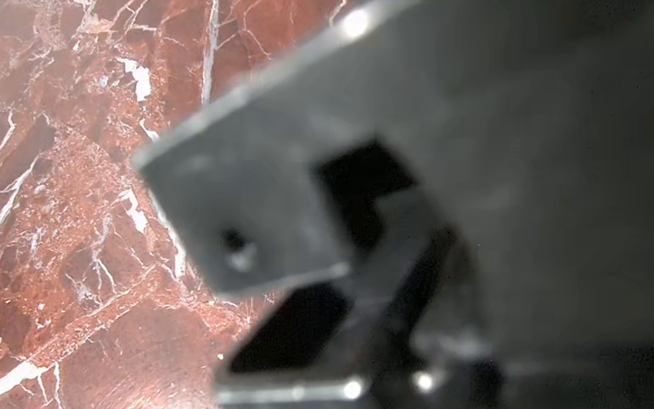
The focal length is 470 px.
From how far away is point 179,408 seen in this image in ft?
0.778

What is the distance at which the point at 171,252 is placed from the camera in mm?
290

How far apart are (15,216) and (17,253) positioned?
1.22 inches

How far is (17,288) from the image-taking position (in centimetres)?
31.4

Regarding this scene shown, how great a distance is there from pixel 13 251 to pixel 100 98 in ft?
0.399

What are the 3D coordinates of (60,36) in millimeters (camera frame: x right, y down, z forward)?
(-218, -124, 439)

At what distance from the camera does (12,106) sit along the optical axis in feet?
1.353

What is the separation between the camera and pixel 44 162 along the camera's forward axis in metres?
0.366

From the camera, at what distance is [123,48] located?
1.323ft

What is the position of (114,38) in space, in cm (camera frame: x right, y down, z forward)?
(-16.6, -11.7, 41.4)

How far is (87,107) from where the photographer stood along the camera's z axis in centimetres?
38.2

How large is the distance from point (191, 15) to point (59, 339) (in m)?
0.243

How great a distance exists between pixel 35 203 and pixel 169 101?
0.113 metres

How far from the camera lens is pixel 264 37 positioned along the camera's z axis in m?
0.360

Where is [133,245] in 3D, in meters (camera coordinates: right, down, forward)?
(-0.118, 0.026, 0.301)

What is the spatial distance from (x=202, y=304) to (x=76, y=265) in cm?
9.9

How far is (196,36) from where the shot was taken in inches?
15.10

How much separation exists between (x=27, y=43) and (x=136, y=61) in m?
0.127
